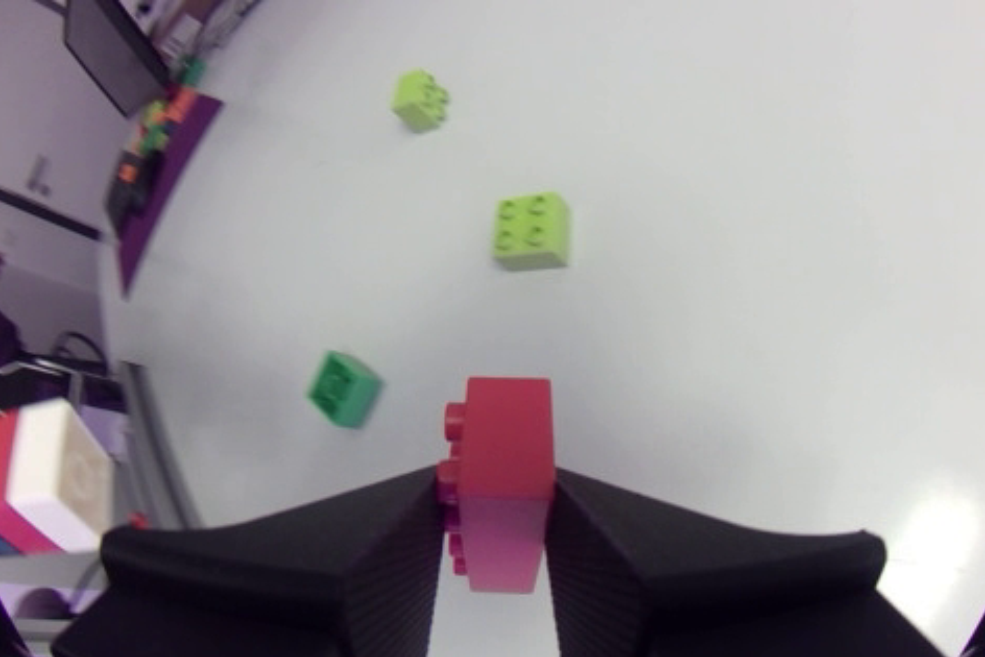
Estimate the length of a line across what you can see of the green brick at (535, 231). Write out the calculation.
True size ≈ 3.4 cm
Opposite edges: (495, 231), (568, 231)
Apparent size = 568 - 495 = 73 px
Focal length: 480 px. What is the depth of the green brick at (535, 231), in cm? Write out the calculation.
Depth = focal length × true size / apparent size = 480 × 3.4 / 73 = 22.4 cm
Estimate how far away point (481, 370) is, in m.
0.230
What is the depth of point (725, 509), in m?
0.163
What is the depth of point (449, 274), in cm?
25.3
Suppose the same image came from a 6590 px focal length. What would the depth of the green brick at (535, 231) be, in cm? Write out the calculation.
Depth = focal length × true size / apparent size = 6590 × 3.4 / 73 = 306.9 cm
